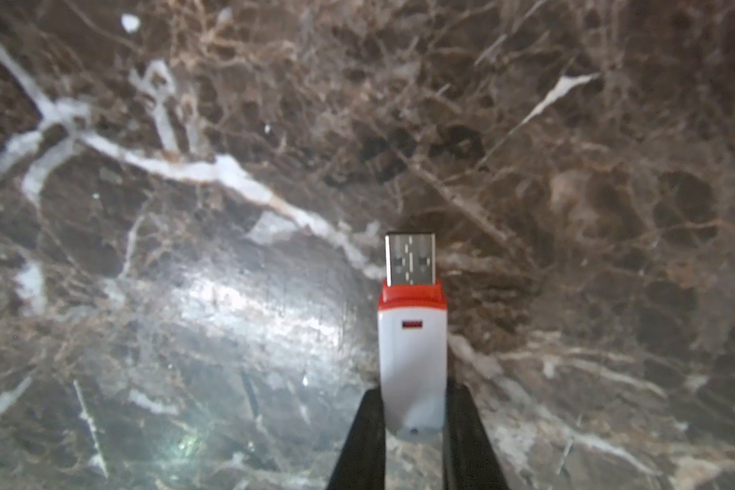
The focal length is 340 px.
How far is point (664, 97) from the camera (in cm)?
7.7
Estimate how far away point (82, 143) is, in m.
0.09
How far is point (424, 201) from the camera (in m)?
0.09
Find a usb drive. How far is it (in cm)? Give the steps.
Pixel: (412, 306)
Edges: (412, 233), (412, 440)
Span in pixels = 440 - 233 = 207 px
True span: about 5.3 cm
Depth = focal length * true span / span in pixels = 340 * 5.3 / 207 = 8.7 cm
